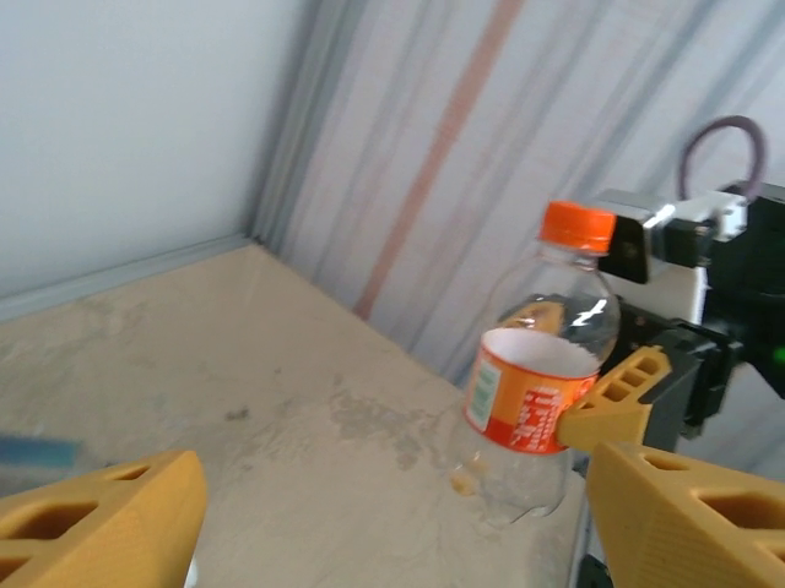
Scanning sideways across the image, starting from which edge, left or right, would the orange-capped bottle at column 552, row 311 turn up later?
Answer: left
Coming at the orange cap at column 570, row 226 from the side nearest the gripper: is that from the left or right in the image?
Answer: left
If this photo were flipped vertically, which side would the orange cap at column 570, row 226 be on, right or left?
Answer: right
